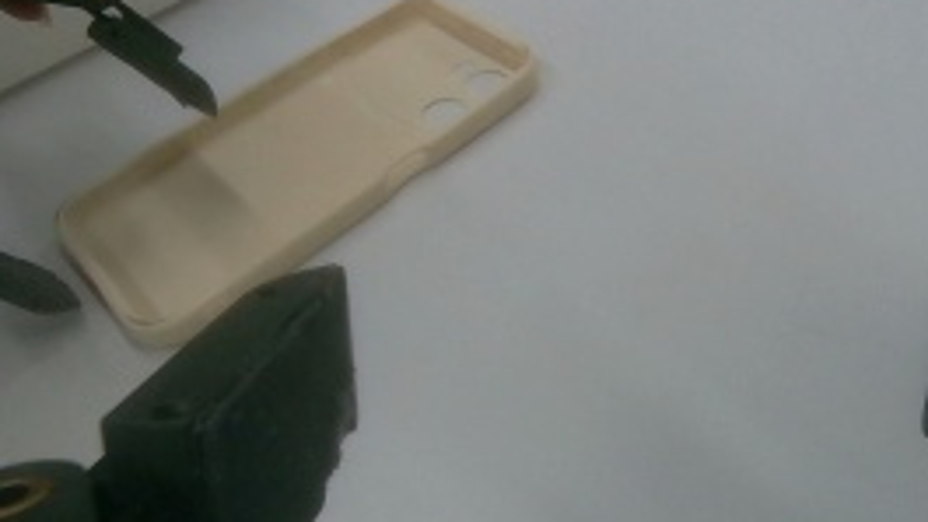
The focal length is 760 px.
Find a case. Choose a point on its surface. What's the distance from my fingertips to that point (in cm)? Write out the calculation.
Where the fingertips would meet: at (630, 300), depth ≈ 11.2 cm
Case: at (302, 152), depth ≈ 27.9 cm
Forward = object depth - fingertip depth = 27.9 - 11.2 = 16.7 cm
Right of the fingertips ≈ -10.7 cm
Down from the fingertips ≈ -4.4 cm
Straight-line distance = √(forward² + right² + down²) = √(16.7² + (-10.7)² + (-4.4)²) = 20.3 cm
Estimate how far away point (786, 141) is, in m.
0.261
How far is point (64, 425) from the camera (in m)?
0.218
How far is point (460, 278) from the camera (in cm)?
23.8
